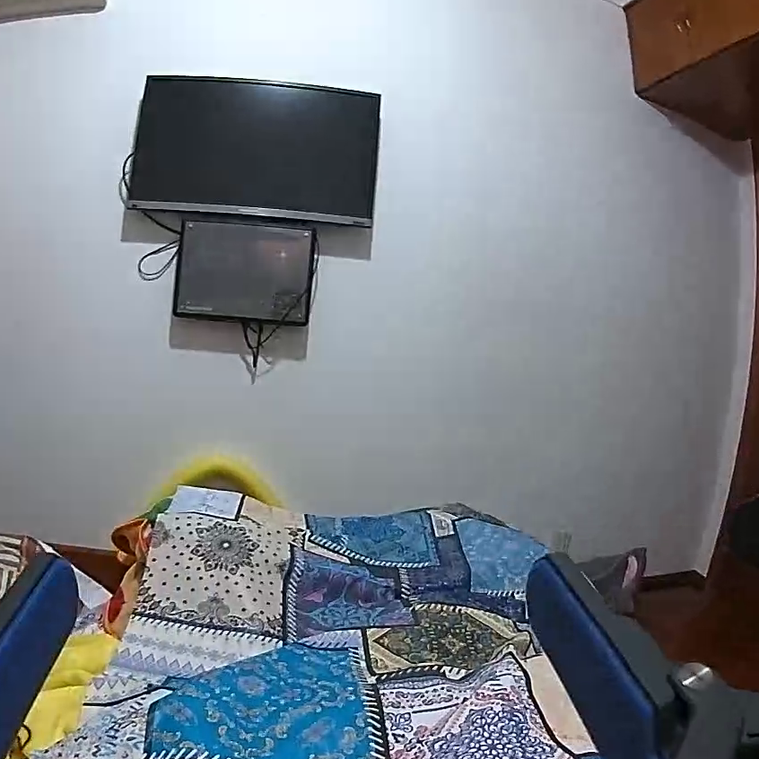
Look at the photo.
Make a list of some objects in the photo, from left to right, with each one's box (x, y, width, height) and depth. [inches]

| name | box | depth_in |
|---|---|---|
| black flat-screen television | [127, 75, 253, 151] | 58.2 |
| small black monitor | [173, 218, 144, 108] | 60.5 |

